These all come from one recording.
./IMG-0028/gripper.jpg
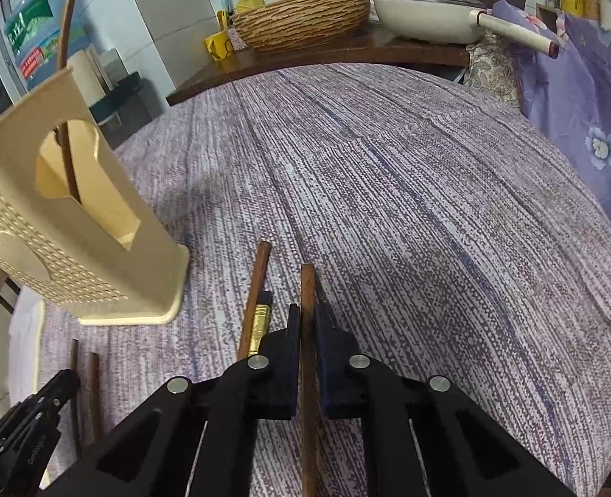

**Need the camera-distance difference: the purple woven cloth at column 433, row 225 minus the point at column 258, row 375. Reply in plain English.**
by 0.078 meters

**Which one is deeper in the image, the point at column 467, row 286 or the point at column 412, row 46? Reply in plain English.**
The point at column 412, row 46 is more distant.

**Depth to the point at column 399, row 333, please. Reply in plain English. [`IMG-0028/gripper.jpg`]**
The depth is 0.119 meters.

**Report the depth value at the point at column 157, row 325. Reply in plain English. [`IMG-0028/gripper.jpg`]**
I'd estimate 0.152 meters.

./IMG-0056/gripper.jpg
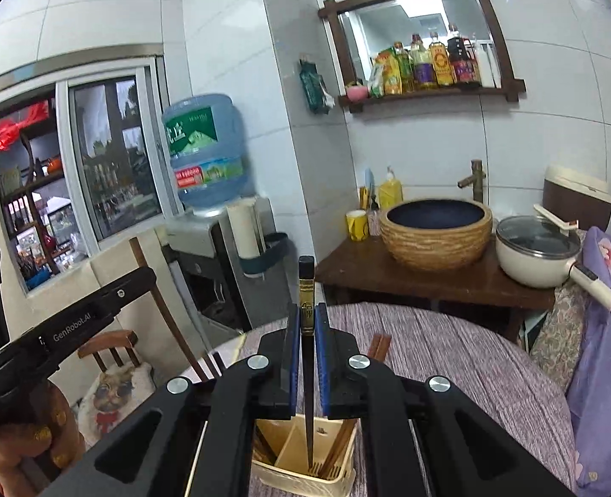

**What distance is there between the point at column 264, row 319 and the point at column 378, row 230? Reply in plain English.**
Approximately 0.573 meters.

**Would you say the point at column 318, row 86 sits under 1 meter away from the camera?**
yes

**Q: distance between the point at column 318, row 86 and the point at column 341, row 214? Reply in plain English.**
Around 0.512 meters.

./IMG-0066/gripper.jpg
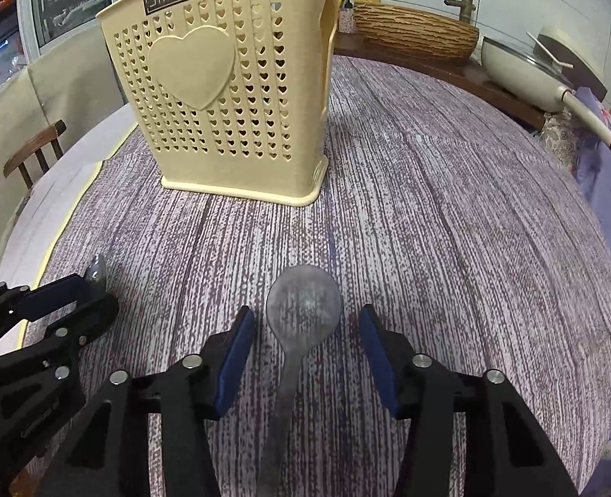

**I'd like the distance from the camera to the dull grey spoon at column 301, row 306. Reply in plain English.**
Roughly 0.119 meters.

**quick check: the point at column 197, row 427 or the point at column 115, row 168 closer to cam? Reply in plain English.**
The point at column 197, row 427 sits closer.

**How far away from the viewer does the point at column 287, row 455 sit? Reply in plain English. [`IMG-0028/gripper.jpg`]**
The point at column 287, row 455 sits about 0.095 meters away.

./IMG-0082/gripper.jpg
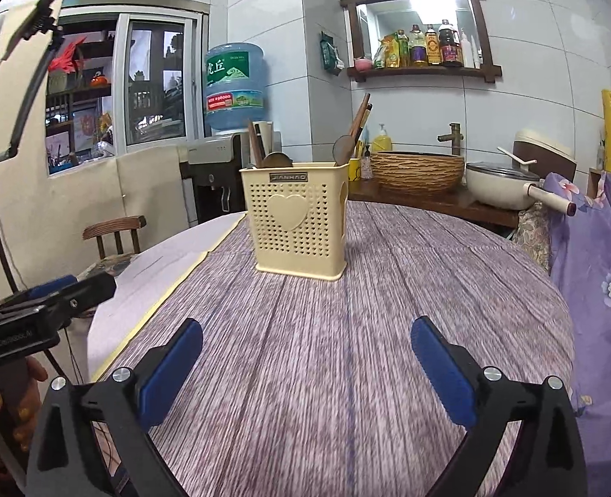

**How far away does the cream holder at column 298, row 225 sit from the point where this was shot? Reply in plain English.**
Depth: 0.344 meters.

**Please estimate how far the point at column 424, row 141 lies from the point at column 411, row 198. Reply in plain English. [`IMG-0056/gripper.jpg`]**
Approximately 0.249 meters.

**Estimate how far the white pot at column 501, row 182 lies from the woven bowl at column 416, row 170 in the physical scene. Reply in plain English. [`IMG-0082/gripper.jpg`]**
Roughly 0.293 meters in a straight line.

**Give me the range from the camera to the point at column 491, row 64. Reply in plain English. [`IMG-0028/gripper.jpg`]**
Somewhere near 0.353 meters.

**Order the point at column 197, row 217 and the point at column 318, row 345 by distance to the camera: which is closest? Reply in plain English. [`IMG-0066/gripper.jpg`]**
Looks like the point at column 318, row 345.

